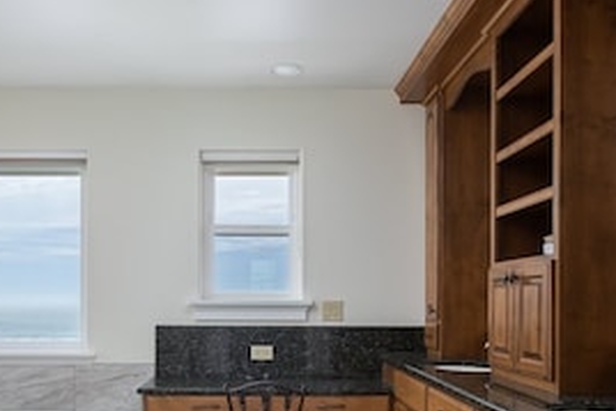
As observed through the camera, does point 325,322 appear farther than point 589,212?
Yes

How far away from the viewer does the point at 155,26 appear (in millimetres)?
3058

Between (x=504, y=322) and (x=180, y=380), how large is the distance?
1.87 metres

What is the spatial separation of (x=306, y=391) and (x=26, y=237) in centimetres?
192

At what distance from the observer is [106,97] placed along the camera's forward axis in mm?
3906

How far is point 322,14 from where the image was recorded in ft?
9.86

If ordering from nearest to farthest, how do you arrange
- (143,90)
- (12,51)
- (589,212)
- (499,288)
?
(589,212), (499,288), (12,51), (143,90)

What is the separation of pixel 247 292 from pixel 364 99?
1340mm

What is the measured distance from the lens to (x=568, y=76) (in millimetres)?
2287

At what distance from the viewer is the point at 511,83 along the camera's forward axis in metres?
2.75

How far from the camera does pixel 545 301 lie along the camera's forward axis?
2250 mm

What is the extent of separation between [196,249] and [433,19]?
1.76 metres

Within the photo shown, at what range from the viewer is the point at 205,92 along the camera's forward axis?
3970 millimetres

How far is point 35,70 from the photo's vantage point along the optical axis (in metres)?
3.58

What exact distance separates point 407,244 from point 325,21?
146 cm

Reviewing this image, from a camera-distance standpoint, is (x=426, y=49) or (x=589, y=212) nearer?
(x=589, y=212)

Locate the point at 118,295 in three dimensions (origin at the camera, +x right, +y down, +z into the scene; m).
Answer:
(-1.12, 0.54, 3.76)

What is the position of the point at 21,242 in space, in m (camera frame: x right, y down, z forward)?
(-1.72, 0.23, 3.82)

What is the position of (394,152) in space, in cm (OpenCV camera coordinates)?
(50, -28, 405)

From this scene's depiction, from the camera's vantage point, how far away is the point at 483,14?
9.53 feet

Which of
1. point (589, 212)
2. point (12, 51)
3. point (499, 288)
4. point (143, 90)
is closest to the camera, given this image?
point (589, 212)

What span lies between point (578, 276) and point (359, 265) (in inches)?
72.1
